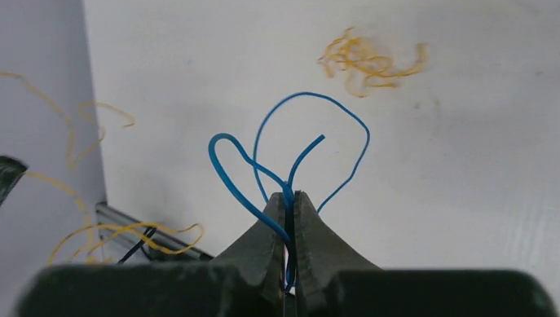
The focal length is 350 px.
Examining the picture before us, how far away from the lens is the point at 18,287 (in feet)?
2.21

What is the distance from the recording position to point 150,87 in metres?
0.53

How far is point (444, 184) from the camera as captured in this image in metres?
0.29

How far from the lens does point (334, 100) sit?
33.7 centimetres

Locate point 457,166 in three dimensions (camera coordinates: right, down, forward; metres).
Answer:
(0.143, 0.007, 0.277)

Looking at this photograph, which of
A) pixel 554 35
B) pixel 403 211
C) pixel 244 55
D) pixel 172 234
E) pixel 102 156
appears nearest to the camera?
pixel 554 35

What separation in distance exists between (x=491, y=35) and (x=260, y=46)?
225 mm

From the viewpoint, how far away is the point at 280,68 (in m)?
0.37

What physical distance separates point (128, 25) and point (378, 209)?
0.46m

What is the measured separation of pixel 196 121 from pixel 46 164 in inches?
14.64

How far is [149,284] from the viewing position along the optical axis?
0.03m

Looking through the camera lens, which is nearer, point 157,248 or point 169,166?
point 169,166

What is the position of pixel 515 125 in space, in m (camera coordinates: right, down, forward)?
(0.170, -0.024, 0.245)

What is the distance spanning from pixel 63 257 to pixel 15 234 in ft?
0.36

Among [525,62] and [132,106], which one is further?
[132,106]

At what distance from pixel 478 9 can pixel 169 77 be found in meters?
0.39

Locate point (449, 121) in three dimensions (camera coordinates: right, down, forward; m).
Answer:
(0.135, -0.029, 0.274)

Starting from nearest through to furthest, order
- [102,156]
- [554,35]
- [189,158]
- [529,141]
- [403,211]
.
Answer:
1. [554,35]
2. [529,141]
3. [403,211]
4. [189,158]
5. [102,156]

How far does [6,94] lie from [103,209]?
0.857ft

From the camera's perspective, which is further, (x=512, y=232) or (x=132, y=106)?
(x=132, y=106)

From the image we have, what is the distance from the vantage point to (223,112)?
1.446ft

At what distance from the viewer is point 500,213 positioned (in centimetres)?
26.3

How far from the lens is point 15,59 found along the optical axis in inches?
23.62
